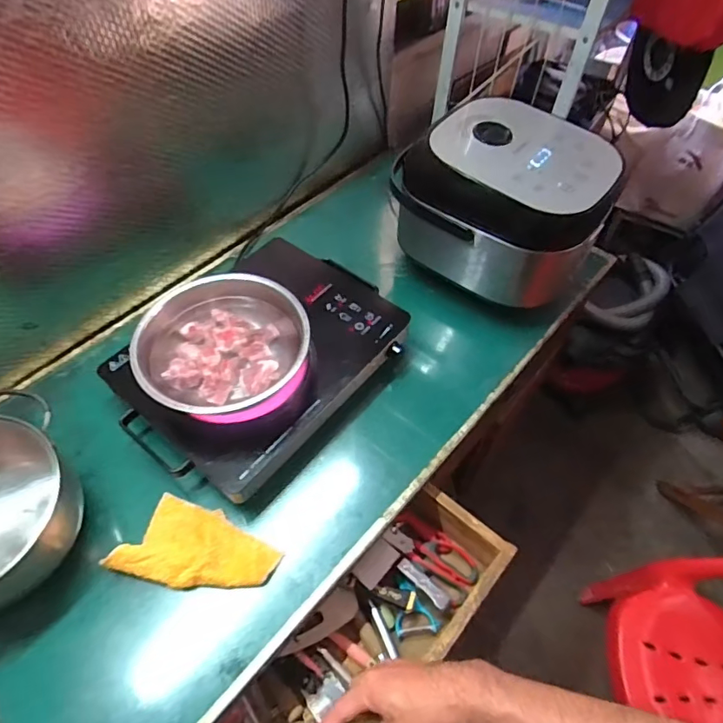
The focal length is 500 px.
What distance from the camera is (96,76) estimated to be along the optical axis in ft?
2.183

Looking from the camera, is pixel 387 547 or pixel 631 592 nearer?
pixel 387 547

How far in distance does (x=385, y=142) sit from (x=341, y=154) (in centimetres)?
17.4

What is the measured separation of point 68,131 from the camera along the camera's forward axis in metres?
0.681

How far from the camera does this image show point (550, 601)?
141.5cm

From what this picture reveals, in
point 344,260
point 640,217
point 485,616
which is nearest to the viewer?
point 344,260

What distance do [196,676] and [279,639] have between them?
0.101 meters

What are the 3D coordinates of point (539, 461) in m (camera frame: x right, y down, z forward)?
(0.644, 0.364, 1.795)

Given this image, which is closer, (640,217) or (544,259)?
(544,259)

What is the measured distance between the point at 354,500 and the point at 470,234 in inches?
17.94

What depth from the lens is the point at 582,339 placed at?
1583mm

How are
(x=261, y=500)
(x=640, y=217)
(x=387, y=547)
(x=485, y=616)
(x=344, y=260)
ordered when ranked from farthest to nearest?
1. (x=640, y=217)
2. (x=485, y=616)
3. (x=344, y=260)
4. (x=387, y=547)
5. (x=261, y=500)

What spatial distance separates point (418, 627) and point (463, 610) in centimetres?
10.7

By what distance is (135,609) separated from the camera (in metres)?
0.608

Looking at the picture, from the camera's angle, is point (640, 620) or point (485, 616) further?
point (485, 616)

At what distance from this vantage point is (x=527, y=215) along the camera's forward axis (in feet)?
2.503

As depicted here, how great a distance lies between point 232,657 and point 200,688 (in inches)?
1.78

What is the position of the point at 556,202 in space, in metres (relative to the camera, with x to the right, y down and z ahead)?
(0.289, -0.236, 0.734)

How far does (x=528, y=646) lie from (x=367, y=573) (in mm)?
884

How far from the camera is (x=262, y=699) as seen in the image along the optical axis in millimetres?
677

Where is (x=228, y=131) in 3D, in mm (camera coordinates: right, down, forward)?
(-243, -421, 907)

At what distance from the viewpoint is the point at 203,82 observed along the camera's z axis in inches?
31.49

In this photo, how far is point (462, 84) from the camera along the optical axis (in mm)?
1317
